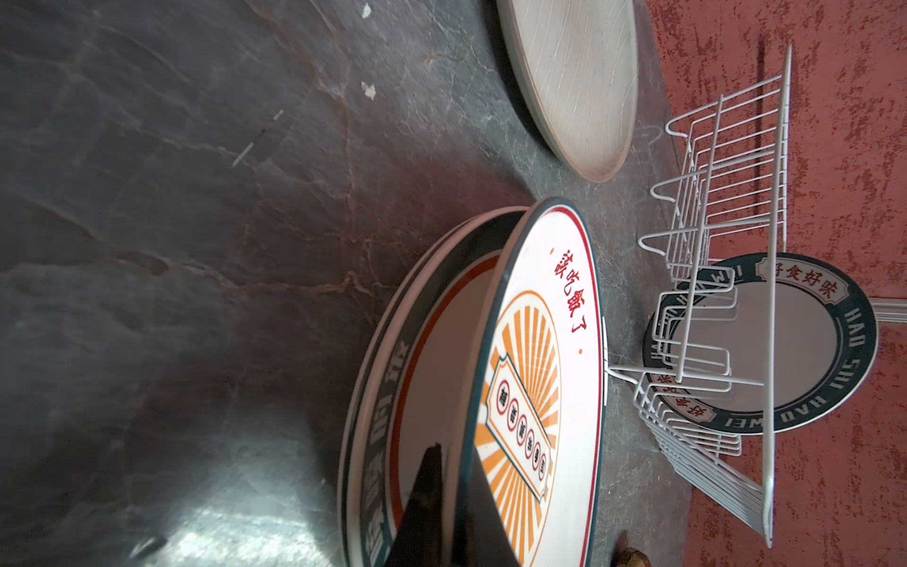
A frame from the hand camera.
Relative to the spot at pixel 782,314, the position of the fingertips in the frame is lower.
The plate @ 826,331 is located 357 mm from the end effector's fingertips.
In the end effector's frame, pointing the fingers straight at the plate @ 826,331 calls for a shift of 314 mm right and 67 mm down.
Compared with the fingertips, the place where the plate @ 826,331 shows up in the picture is higher.
